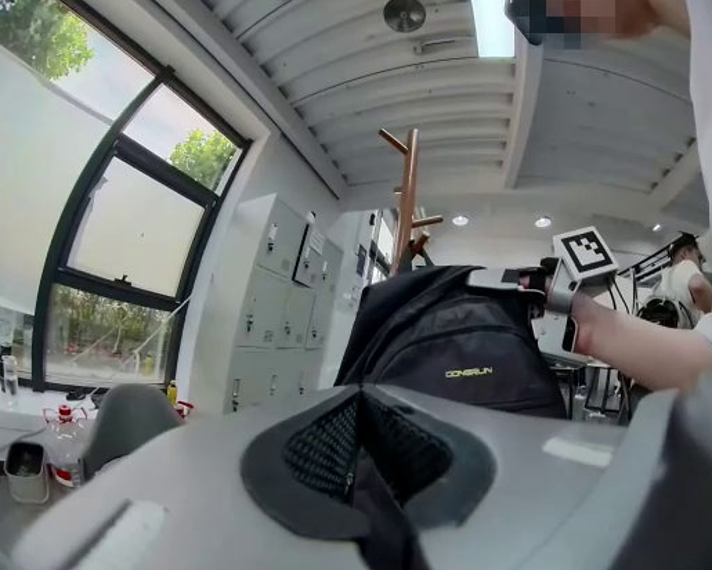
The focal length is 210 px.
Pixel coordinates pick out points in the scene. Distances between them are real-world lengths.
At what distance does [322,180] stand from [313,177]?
0.173 meters

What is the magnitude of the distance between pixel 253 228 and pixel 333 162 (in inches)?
62.33

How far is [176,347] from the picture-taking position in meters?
1.203

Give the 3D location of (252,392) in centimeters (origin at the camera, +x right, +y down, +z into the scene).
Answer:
(-61.7, 63.2, 109.1)

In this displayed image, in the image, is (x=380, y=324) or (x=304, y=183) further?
(x=304, y=183)

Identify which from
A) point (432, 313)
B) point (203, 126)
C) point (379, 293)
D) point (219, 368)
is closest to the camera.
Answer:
point (432, 313)

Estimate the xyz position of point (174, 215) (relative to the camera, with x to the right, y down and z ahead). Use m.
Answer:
(-1.264, -0.484, 1.163)

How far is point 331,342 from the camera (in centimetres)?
195.1

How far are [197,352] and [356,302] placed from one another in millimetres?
2430

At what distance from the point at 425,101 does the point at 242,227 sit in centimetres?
166.6

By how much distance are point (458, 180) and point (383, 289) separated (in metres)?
2.254

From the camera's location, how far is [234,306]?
1034 millimetres

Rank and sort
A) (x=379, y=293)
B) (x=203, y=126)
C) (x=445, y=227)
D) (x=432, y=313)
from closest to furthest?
(x=432, y=313) < (x=379, y=293) < (x=203, y=126) < (x=445, y=227)

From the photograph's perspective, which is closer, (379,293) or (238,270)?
(379,293)

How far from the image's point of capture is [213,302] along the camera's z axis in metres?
1.135

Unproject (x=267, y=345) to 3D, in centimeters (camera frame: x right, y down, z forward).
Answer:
(-53.6, 36.3, 118.8)

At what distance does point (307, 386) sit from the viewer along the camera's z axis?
5.147 ft

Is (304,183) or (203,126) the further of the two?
(304,183)

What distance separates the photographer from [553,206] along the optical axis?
1.668 m

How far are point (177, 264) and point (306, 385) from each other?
132.8 cm

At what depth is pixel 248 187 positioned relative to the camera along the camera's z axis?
1387 mm

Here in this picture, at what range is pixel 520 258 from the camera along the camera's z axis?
17.488 feet

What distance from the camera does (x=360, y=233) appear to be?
10.864 ft
